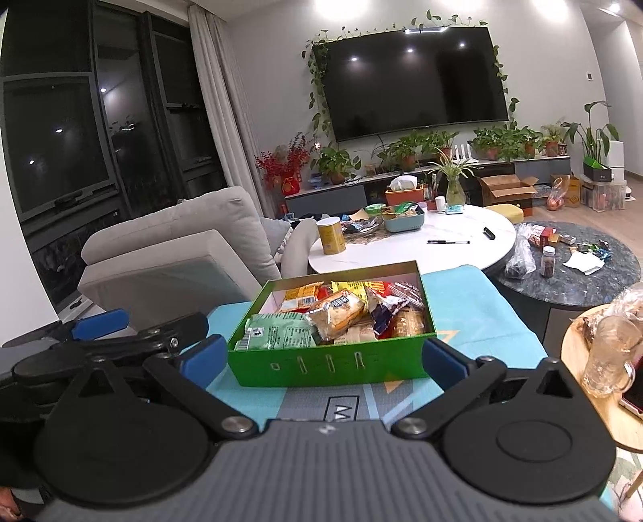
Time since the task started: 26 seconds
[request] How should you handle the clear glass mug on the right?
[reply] Gently, with a steady grip, keeping it upright.
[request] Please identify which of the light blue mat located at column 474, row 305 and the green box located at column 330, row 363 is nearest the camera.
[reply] The green box.
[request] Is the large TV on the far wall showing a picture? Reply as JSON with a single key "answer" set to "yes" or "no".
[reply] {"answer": "no"}
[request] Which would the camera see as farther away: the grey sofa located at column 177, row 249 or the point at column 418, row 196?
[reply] The point at column 418, row 196.
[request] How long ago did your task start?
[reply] Your task started 26 seconds ago.
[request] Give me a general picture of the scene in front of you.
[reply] You are in a living room with a large TV on the far wall, a row of potted plants beneath it and a grey sofa on the left. Close to you is a green box of packaged snacks on a light blue surface. Beyond it are low tables holding assorted items.
